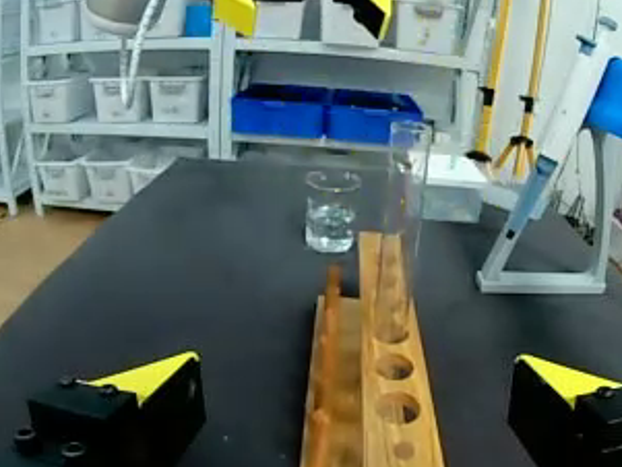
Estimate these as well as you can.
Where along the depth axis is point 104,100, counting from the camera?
193.9 cm.
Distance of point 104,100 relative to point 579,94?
213.4 cm.
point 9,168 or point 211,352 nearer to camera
Point 211,352.
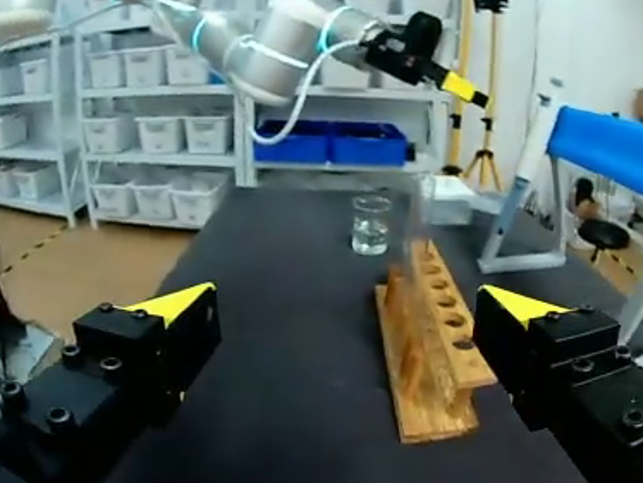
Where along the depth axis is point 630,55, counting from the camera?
200.3 cm.
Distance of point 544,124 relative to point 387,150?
154.5 cm.
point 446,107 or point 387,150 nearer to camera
Point 387,150.
